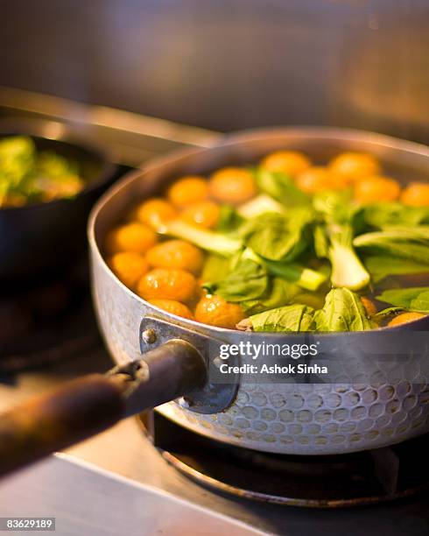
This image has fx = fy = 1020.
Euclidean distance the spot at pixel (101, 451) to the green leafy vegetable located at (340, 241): 7.4 inches
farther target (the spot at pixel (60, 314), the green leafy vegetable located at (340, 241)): the spot at pixel (60, 314)
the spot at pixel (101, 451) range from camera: 23.7 inches
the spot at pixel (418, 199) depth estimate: 26.1 inches
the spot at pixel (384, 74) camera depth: 29.0 inches
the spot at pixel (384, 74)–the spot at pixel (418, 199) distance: 4.7 inches
